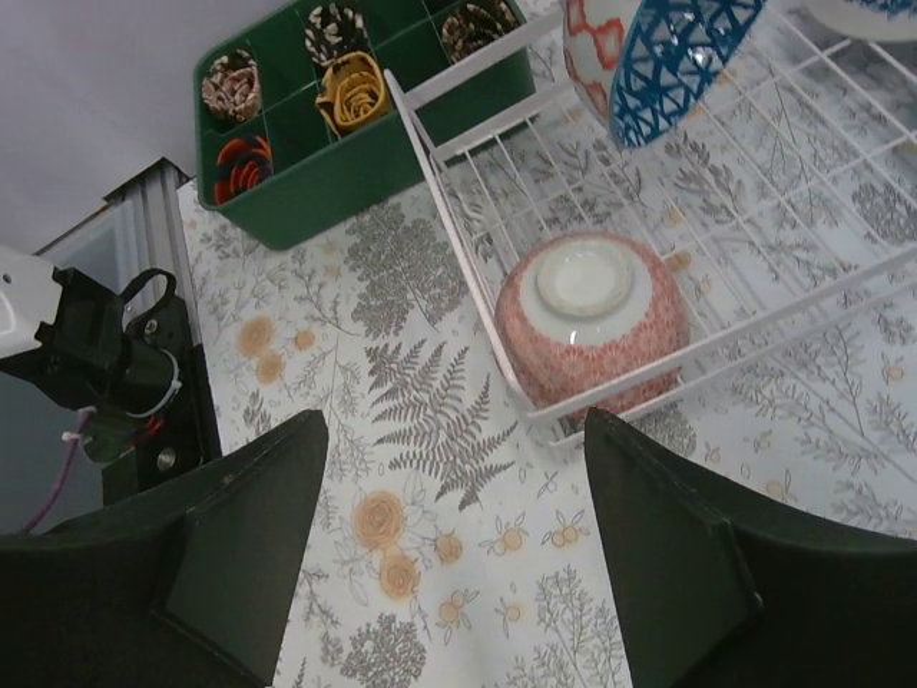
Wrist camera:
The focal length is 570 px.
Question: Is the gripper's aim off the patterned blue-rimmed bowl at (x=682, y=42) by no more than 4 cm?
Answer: no

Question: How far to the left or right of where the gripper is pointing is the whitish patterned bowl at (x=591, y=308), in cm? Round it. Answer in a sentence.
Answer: Measured sideways from the fingers, the position of the whitish patterned bowl at (x=591, y=308) is 7 cm to the right.

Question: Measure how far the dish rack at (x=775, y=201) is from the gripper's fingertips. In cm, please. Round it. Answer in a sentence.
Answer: The gap between the jaw tips and the dish rack is about 34 cm.

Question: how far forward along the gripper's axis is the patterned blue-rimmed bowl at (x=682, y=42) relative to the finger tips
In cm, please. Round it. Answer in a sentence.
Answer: Looking down the gripper's axis, the fingertips are behind the patterned blue-rimmed bowl at (x=682, y=42) by 13 cm.

